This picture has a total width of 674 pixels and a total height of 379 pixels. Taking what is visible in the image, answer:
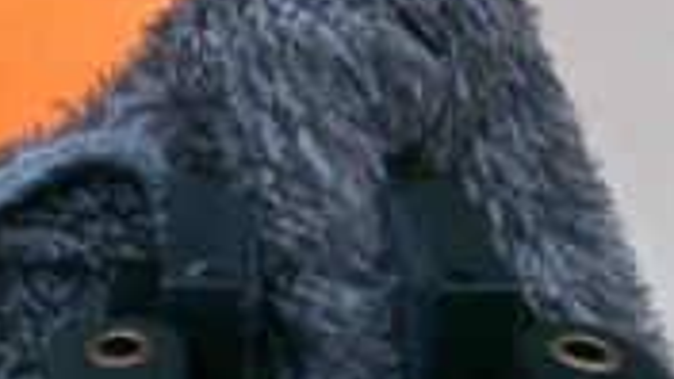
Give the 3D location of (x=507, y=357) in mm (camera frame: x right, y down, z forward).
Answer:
(14, 15, 76)

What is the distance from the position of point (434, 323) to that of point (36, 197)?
47 millimetres

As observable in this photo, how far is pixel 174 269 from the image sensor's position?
0.072 meters

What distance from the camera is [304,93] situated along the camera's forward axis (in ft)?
0.289

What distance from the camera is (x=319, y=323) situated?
8.1cm

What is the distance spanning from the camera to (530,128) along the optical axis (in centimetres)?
10.5

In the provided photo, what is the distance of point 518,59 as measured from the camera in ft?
0.345

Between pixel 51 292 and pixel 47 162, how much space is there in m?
0.015

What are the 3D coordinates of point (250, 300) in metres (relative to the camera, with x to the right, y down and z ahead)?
(-0.008, 0.010, 0.076)

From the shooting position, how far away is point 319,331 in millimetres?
81

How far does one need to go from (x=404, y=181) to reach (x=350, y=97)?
11mm

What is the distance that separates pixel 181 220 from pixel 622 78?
200mm

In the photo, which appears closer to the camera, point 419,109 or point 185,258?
point 185,258

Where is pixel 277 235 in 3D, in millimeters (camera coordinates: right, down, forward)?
(-6, 5, 84)

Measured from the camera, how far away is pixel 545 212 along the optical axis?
0.349 ft

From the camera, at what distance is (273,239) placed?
0.276ft

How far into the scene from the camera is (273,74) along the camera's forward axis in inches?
3.47

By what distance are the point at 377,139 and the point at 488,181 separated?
0.056ft

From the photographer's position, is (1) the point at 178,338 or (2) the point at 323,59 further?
(2) the point at 323,59
